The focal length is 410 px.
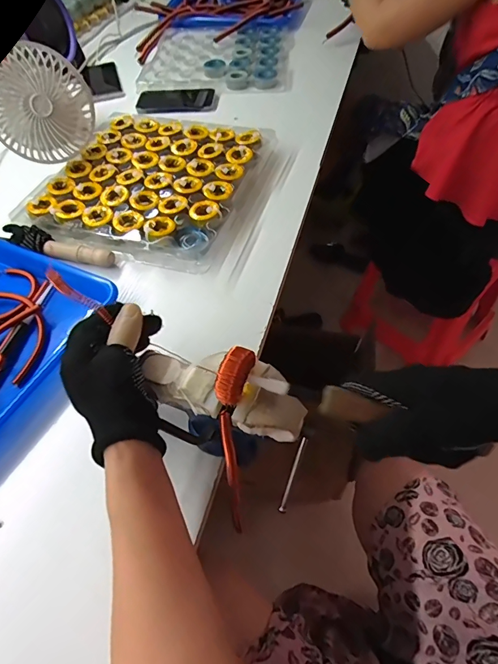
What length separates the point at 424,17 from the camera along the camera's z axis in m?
0.773

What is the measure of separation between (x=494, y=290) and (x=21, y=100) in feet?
4.102

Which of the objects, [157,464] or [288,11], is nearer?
[157,464]

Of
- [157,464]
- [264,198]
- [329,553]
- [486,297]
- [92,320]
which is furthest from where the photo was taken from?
[486,297]

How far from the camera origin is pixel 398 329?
4.005 ft

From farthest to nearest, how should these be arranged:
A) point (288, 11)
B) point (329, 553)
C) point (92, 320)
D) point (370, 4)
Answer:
point (329, 553) > point (288, 11) > point (370, 4) > point (92, 320)

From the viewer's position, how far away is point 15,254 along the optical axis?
53.1cm

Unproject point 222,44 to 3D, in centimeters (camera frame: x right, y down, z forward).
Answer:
(-6.0, -64.5, 92.1)

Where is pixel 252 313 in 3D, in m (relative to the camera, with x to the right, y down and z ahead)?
(0.004, -0.021, 0.477)

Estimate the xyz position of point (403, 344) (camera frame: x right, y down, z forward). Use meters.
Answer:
(0.460, 0.036, 1.221)

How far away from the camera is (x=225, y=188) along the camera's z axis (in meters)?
0.565

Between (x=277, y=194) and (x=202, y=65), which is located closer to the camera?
(x=277, y=194)

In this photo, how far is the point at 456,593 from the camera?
1.514ft

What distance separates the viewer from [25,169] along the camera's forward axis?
67.0 cm

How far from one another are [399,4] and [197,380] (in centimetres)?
84.7

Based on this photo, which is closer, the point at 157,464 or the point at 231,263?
the point at 157,464

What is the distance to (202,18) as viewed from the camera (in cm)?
97.9

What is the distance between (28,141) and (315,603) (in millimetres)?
847

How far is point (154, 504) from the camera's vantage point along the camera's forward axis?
0.289 metres

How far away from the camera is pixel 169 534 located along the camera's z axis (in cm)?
28.6

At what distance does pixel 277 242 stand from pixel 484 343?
4.059ft

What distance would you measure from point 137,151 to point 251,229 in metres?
0.239

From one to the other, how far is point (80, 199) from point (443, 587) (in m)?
0.666
